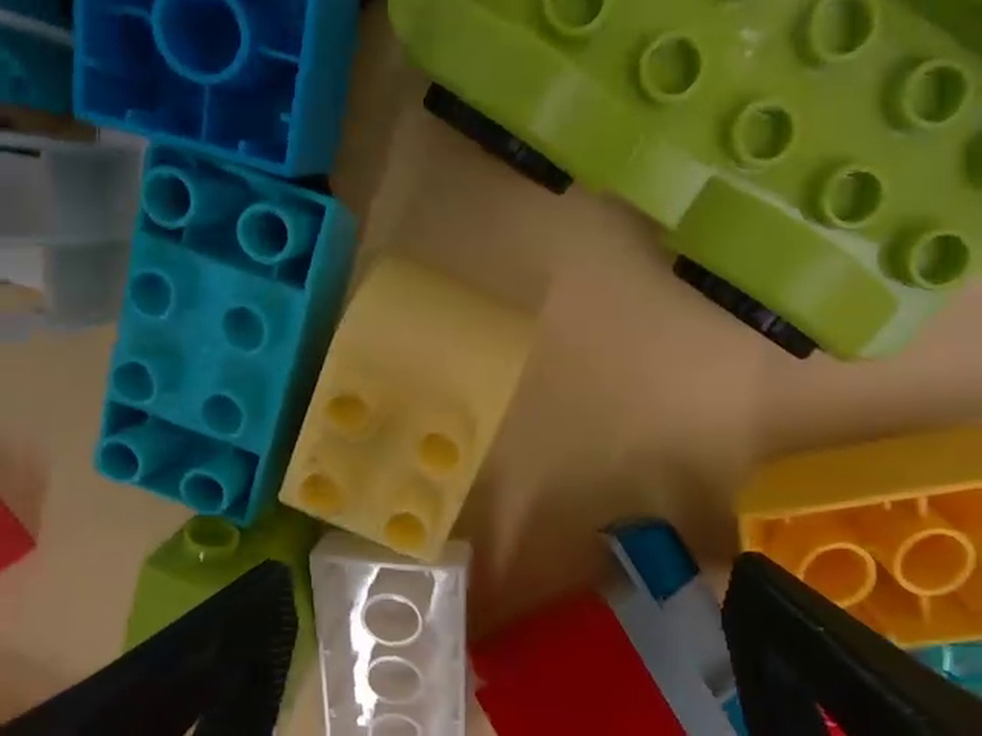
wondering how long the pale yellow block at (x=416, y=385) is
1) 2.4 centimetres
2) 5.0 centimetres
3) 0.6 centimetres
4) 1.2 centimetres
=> 2) 5.0 centimetres
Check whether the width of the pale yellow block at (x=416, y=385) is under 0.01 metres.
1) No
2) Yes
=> 1) No
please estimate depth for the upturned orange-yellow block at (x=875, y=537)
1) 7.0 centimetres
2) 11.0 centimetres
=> 2) 11.0 centimetres
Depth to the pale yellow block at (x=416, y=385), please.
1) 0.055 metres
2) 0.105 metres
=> 2) 0.105 metres
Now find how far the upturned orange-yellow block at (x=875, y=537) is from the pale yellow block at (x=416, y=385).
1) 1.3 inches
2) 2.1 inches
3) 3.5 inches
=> 3) 3.5 inches
